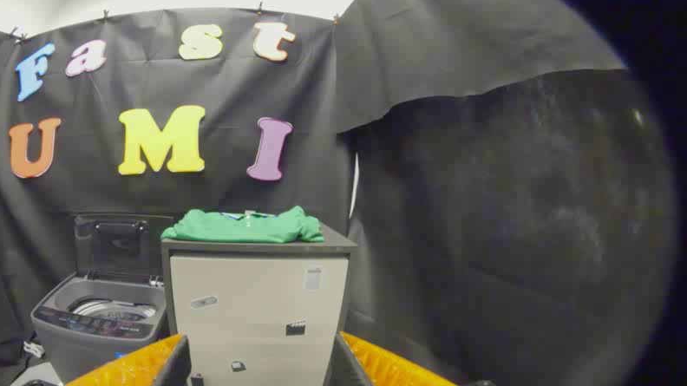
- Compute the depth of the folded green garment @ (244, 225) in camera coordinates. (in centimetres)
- 58.2 centimetres
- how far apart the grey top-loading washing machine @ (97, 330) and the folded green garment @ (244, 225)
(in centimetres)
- 46.2 centimetres
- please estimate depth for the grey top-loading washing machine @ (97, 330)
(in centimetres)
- 35.9 centimetres
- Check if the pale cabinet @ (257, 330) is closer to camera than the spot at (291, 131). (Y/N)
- Y
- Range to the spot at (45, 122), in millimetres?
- 650 millimetres
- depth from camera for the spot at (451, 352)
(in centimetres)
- 61.3 centimetres
